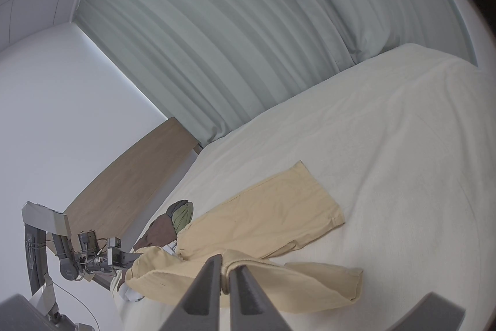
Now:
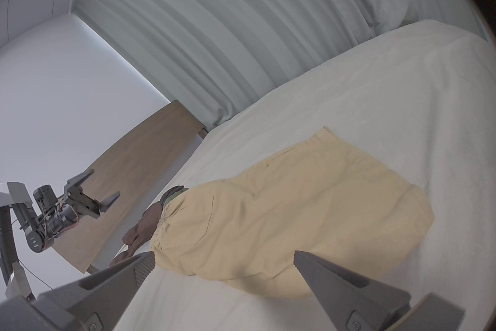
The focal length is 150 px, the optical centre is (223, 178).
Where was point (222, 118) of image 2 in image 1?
[216, 135]
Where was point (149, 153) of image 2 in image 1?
[150, 168]
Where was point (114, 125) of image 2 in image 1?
[116, 140]
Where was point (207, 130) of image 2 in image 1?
[201, 146]
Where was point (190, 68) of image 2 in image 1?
[187, 89]
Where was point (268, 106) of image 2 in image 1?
[258, 130]
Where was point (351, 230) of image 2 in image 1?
[302, 231]
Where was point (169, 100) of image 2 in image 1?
[167, 117]
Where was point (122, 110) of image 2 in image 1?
[122, 126]
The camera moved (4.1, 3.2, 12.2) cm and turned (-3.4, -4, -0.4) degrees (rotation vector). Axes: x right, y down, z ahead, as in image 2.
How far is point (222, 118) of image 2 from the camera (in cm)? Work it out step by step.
In image 1: (216, 135)
Lens distortion: small
With the camera's turn undone = (216, 135) rotated by (3.4, 4, 0.4) degrees = (227, 125)
Shift in y = 125 − 118 = 7 px, too small to triangulate
Estimated depth ≈ 128.6 cm
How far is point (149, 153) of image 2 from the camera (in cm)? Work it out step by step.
In image 1: (150, 168)
Lens distortion: too large to triangulate
Estimated depth ≈ 106.3 cm
